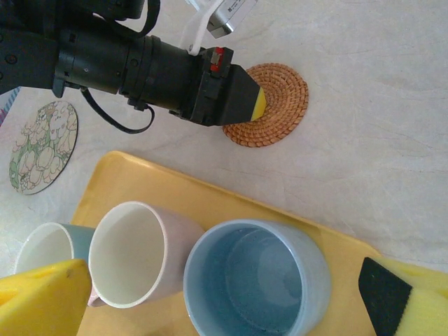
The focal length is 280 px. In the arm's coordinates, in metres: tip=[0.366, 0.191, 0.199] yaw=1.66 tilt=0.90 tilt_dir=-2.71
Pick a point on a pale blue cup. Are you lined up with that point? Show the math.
Pale blue cup: pixel (257, 279)
Spot straight below the gripper: (302, 272)
Error right in the image ≈ -0.043 m
Error up in the image ≈ -0.005 m
Image right, in the arm's axes = (cos(yaw), sin(yaw)) = (cos(1.66), sin(1.66)) = (-0.089, 0.996)
Image up, in the arm's axes = (-sin(yaw), cos(yaw)) = (-0.996, -0.089)
Move = error right * image right + error up * image up = -0.043 * (-0.089, 0.996) + (-0.005) * (-0.996, -0.089) = (0.009, -0.042) m
New position = tip + move = (0.366, 0.191) + (0.009, -0.042) = (0.375, 0.149) m
Length of the move = sqrt(0.009^2 + (-0.042)^2) = 0.043 m
Lined up (within 0.02 m)? 0.043 >= 0.02, so no
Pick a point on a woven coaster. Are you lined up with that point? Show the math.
Woven coaster: pixel (285, 89)
Spot straight below the gripper: (302, 272)
Error right in the image ≈ 0.004 m
Error up in the image ≈ 0.194 m
Image right, in the arm's axes = (cos(yaw), sin(yaw)) = (cos(1.66), sin(1.66)) = (-0.089, 0.996)
Image up, in the arm's axes = (-sin(yaw), cos(yaw)) = (-0.996, -0.089)
Move = error right * image right + error up * image up = 0.004 * (-0.089, 0.996) + 0.194 * (-0.996, -0.089) = (-0.194, -0.013) m
New position = tip + move = (0.366, 0.191) + (-0.194, -0.013) = (0.172, 0.178) m
Length of the move = sqrt((-0.194)^2 + (-0.013)^2) = 0.194 m
Lined up (within 0.02 m)? 0.194 >= 0.02, so no
